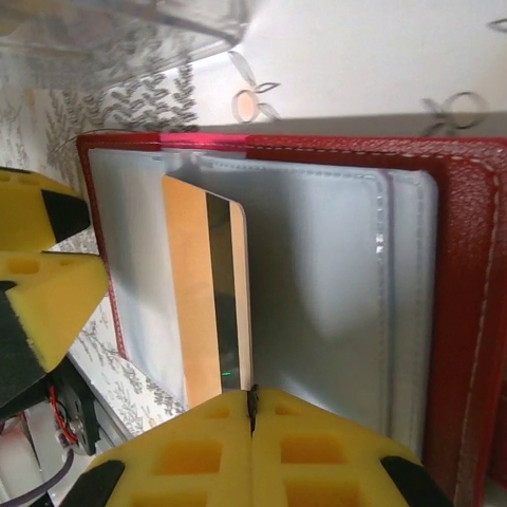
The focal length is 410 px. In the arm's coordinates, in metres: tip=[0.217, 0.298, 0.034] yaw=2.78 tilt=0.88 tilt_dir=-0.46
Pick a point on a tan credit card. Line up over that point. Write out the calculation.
Tan credit card: pixel (190, 285)
Spot straight below the gripper: (301, 380)
Gap right in the image ≈ -0.033 m
Gap up in the image ≈ 0.017 m
Image right, in the arm's axes = (cos(yaw), sin(yaw)) = (cos(2.78), sin(2.78)) = (-0.935, 0.354)
Image up, in the arm's axes = (-sin(yaw), cos(yaw)) = (-0.354, -0.935)
Move = gap right × image right + gap up × image up = -0.033 × (-0.935, 0.354) + 0.017 × (-0.354, -0.935) = (0.025, -0.028) m
Target = tip + move = (0.217, 0.298) + (0.025, -0.028) = (0.242, 0.270) m
Distance to move = √(0.025² + (-0.028)²) = 0.038 m
Lined up before moving (within 0.02 m)? 0.038 ≥ 0.02, so no
